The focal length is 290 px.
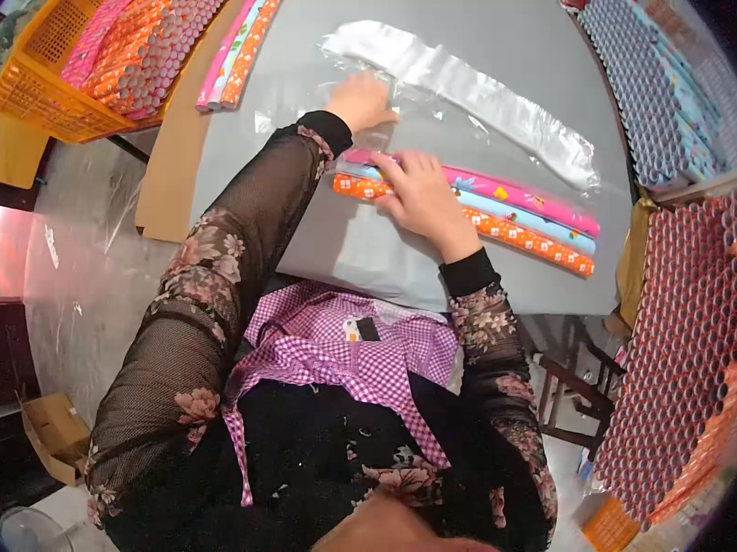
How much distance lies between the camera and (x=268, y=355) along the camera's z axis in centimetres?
28.2

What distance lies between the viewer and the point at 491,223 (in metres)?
0.387

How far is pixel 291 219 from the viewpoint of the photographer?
28.0 cm

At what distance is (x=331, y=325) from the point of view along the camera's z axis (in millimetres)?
393

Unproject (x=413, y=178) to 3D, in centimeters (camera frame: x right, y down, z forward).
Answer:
(5.8, -12.3, 34.3)

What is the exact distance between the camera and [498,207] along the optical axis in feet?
1.259

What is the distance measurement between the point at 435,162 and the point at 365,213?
0.414ft

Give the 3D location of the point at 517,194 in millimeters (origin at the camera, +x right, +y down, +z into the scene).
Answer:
(229, -123, 379)

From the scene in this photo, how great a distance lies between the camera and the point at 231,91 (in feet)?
1.244

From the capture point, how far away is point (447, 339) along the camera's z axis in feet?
1.395

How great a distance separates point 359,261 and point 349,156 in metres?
0.152

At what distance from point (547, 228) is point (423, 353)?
0.288 meters

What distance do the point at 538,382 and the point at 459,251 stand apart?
848mm

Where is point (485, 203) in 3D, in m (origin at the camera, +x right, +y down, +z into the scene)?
(0.173, -0.105, 0.383)

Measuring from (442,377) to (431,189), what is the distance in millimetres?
292

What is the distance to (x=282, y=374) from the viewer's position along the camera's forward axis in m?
0.244

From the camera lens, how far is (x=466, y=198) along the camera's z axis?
1.262ft
